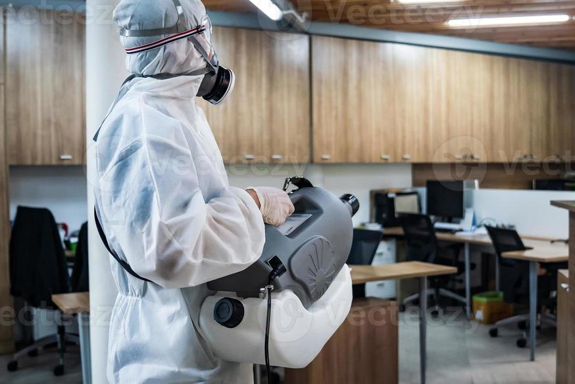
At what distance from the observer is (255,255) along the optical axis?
123 cm

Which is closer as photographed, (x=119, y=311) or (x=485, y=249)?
(x=119, y=311)

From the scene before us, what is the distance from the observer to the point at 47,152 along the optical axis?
496 centimetres

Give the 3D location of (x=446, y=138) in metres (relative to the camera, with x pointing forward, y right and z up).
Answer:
(6.53, 1.75, 0.59)

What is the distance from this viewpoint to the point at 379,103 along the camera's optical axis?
6.22m

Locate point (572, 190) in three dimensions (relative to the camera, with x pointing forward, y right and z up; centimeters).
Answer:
(597, 291, 2)

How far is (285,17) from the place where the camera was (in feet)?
18.4

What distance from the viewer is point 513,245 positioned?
4701 millimetres

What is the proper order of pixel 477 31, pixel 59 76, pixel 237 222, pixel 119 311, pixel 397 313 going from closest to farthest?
pixel 237 222
pixel 119 311
pixel 397 313
pixel 59 76
pixel 477 31

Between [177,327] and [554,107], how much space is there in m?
6.73

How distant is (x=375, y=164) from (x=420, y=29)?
1.53 metres

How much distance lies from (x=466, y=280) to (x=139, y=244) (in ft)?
15.9

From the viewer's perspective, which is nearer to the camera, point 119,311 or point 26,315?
point 119,311

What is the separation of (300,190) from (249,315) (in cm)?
36

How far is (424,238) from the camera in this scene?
561 centimetres

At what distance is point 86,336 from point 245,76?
10.3ft

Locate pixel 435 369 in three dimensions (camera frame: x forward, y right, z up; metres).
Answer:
(4.12, 1.02, -1.22)

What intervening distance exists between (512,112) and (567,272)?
360 centimetres

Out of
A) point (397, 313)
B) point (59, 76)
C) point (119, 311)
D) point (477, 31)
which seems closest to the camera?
point (119, 311)

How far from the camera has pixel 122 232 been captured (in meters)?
1.20

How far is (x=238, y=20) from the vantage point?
5746 millimetres

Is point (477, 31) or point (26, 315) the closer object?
point (26, 315)

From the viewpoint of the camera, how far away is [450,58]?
21.5 feet
